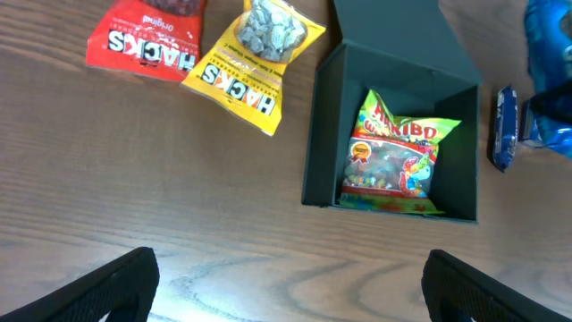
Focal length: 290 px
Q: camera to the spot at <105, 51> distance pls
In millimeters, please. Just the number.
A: 303
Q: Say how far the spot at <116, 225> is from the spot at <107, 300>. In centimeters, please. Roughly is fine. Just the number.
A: 27
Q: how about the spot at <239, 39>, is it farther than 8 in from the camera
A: Yes
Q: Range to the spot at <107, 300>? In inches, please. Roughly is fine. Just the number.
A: 3
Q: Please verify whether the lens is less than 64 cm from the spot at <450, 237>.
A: Yes
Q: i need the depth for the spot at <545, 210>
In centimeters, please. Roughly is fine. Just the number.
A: 49
